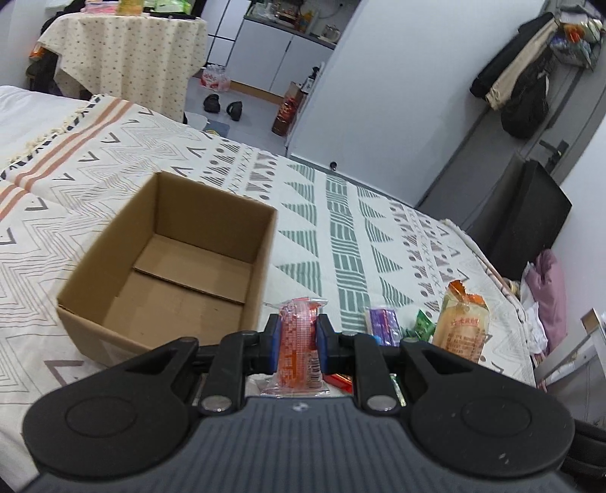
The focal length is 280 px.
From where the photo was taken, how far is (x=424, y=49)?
111.5 centimetres

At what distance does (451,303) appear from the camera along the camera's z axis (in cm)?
16.0

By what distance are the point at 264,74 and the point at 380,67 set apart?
1443 millimetres

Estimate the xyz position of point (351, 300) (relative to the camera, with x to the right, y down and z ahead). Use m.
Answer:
(0.077, 0.071, 0.411)

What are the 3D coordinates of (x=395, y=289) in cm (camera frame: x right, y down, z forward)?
(16.7, 6.4, 46.7)

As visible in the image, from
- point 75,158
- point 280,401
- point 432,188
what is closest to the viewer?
point 280,401

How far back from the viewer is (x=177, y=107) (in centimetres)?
78.6

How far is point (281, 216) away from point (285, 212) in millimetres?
17

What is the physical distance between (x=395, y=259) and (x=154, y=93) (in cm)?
80.3

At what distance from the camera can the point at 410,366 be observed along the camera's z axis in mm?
80

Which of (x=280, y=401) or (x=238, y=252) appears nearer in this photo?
(x=280, y=401)

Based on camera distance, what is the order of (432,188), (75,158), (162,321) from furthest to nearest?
(432,188), (75,158), (162,321)

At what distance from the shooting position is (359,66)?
4.142 feet

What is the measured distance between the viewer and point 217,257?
0.353 meters

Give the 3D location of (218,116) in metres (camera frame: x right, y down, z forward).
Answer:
(-0.570, -0.955, 1.761)

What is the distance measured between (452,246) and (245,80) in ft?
8.197

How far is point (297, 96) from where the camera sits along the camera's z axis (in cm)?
179.0

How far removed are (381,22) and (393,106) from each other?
50.7cm

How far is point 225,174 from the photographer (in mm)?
527

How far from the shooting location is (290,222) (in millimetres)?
489

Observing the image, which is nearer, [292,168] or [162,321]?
[162,321]

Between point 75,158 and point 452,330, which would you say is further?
point 75,158

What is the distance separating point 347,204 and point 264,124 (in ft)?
5.365
